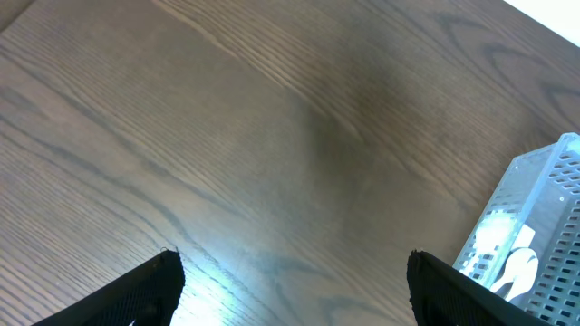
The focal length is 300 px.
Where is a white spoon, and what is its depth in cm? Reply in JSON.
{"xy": [524, 280], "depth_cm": 38.8}
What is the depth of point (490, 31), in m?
0.475
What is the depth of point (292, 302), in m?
0.377
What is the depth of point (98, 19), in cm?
42.7
